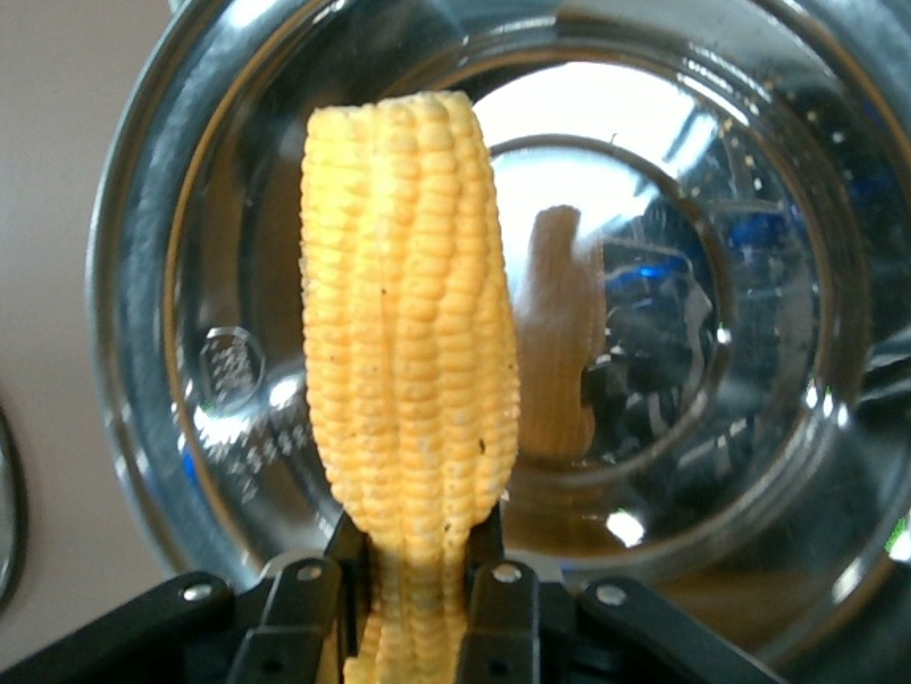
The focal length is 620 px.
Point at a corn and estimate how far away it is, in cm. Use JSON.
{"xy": [408, 335], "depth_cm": 11.5}
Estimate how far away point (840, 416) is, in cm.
19.7
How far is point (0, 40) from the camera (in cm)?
35.1
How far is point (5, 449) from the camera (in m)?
0.380
